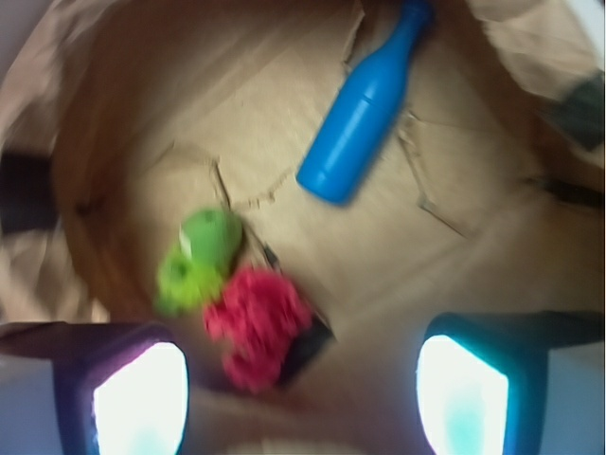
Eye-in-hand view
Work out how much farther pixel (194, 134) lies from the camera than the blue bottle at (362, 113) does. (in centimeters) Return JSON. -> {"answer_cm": 3.9}
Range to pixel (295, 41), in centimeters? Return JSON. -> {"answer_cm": 18.0}
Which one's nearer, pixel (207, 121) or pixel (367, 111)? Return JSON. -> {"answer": "pixel (367, 111)"}
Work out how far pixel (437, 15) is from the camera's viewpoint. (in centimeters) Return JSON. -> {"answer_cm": 15.8}
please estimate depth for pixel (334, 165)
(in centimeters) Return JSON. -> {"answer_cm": 16.2}
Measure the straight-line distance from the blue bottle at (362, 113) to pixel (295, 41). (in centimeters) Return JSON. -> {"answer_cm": 6.6}
